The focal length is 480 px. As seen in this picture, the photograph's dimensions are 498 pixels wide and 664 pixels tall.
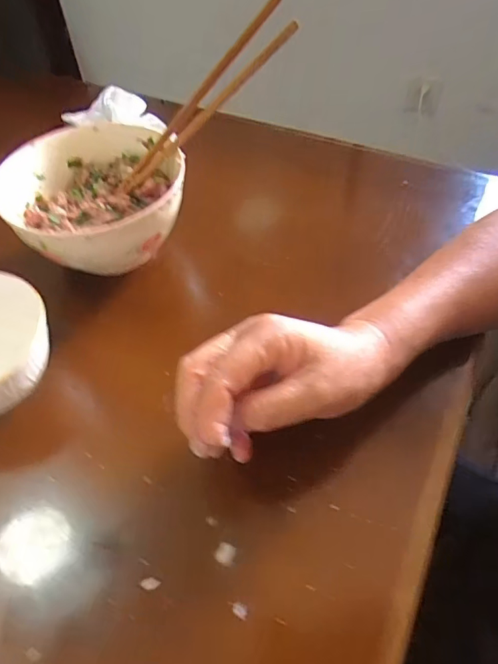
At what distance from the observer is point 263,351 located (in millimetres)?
258

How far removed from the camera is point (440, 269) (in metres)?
0.345

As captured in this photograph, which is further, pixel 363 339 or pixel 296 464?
pixel 296 464

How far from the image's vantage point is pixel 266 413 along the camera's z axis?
258 mm

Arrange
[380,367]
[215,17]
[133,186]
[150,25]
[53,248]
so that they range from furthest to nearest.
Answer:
[150,25]
[215,17]
[133,186]
[53,248]
[380,367]

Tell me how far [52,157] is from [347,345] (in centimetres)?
31.4

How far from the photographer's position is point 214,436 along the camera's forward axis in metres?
0.252

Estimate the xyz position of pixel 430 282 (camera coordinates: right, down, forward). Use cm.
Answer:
(12.9, -3.5, 34.0)

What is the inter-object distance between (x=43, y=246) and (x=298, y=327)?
0.208 metres

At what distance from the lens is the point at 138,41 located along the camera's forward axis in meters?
0.804

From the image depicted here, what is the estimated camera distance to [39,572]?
305mm

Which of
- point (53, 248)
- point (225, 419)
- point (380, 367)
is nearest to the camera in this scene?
point (225, 419)

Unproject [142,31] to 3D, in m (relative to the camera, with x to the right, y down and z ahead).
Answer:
(-0.174, -0.489, 0.769)

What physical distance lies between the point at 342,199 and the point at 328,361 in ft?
0.982

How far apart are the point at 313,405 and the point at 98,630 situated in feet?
0.622

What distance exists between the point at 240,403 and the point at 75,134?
0.307m

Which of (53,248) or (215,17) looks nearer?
(53,248)

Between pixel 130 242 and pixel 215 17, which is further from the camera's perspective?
pixel 215 17

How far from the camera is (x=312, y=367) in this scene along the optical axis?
0.263 m

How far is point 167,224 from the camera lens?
1.235 feet

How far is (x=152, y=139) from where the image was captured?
1.372ft

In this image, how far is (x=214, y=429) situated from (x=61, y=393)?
19.8cm

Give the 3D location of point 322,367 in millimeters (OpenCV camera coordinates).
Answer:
(40, 20, 264)
